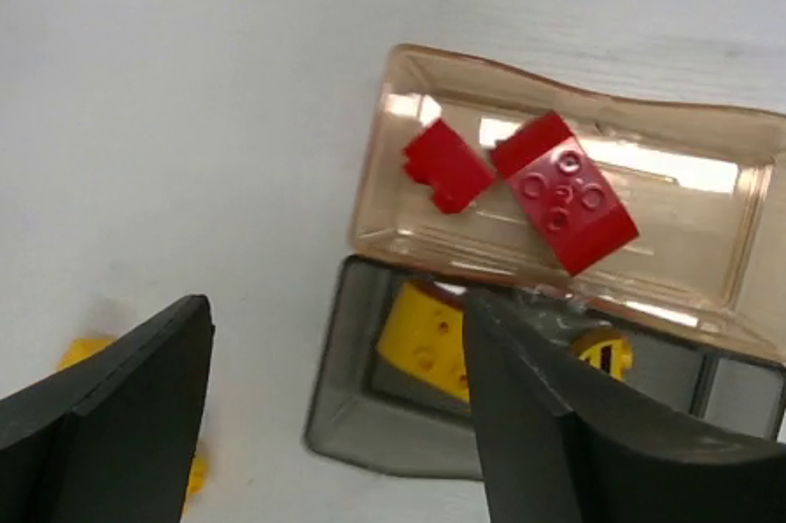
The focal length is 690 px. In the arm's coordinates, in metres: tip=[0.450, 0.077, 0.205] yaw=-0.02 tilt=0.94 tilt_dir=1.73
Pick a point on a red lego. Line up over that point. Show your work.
Red lego: at (564, 195)
Spot straight below the gripper: (419, 282)
Offset right in the picture ≈ 0.054 m
Offset up in the picture ≈ 0.032 m
Picture right, in the arm's axes = (cos(yaw), sin(yaw)) = (cos(-0.02), sin(-0.02)) = (1.000, -0.020)
Picture up, in the arm's axes = (-sin(yaw), cos(yaw)) = (0.020, 1.000)
Move = offset right × picture right + offset up × picture up = 0.054 × (1.000, -0.020) + 0.032 × (0.020, 1.000) = (0.055, 0.031) m
Target = tip + move = (0.450, 0.077) + (0.055, 0.031) = (0.505, 0.108) m
Length of the move = √(0.055² + 0.031²) = 0.063 m
Lined up before the move (within 0.02 m)? 0.063 ≥ 0.02, so no
